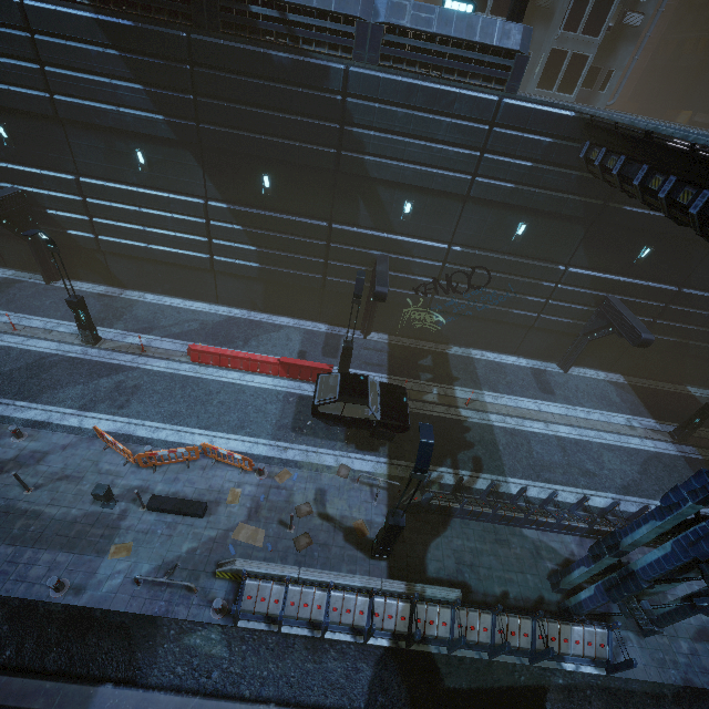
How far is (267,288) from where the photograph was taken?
19.9m

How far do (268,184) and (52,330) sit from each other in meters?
12.6

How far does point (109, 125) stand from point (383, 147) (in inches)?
463

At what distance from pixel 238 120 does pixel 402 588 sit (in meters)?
18.1

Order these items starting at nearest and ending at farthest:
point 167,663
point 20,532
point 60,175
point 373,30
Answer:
1. point 167,663
2. point 20,532
3. point 373,30
4. point 60,175

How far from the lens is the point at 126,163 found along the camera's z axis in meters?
16.2

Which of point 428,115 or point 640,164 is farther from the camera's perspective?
point 428,115

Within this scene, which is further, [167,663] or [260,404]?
[260,404]

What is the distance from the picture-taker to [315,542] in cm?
1170

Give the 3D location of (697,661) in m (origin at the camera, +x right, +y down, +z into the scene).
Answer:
(10.47, 9.38, 10.82)

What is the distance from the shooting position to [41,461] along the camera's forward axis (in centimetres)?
1230

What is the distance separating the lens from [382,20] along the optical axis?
1285cm

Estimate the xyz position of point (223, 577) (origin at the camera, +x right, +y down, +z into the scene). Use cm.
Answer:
(-385, 654, 1039)

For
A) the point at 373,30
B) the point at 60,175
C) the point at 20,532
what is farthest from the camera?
the point at 60,175

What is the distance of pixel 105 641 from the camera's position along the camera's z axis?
379 inches

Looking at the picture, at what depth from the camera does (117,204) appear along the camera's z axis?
17328 mm

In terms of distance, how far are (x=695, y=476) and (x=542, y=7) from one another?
96.8ft

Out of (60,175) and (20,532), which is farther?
(60,175)

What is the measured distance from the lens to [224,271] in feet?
63.2

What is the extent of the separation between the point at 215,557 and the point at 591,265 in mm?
20486

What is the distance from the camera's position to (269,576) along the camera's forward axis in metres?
9.74

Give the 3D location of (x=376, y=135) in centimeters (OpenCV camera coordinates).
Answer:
(89, -904, 1465)

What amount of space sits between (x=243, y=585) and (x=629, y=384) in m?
23.0
